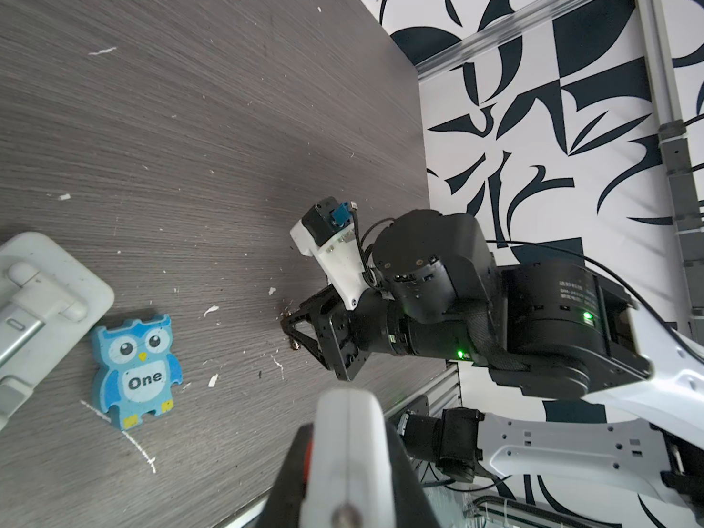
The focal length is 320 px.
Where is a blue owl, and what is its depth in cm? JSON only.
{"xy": [139, 371], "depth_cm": 23.3}
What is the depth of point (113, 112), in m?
0.253
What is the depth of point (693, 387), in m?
0.208
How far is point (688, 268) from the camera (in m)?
0.549
